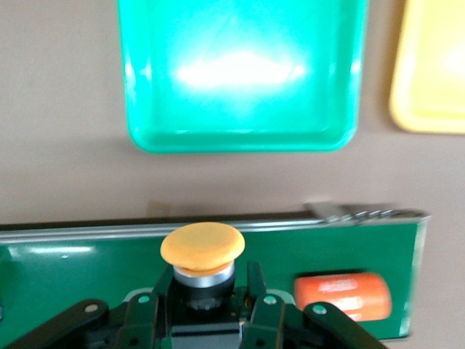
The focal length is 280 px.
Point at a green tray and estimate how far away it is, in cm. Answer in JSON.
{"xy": [240, 73], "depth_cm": 31.8}
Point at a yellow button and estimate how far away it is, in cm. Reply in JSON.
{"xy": [203, 251], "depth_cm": 12.6}
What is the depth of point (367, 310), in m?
0.297
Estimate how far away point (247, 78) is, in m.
0.320
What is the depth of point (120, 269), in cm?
29.3
